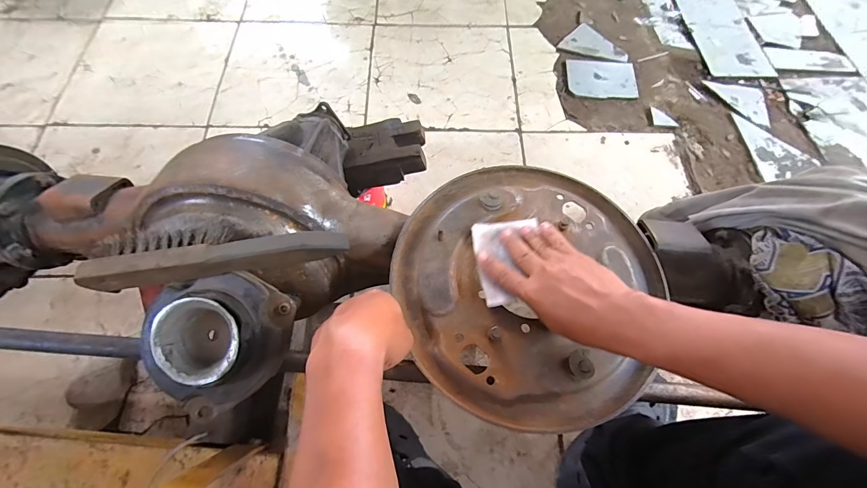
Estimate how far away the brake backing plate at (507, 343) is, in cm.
40.9
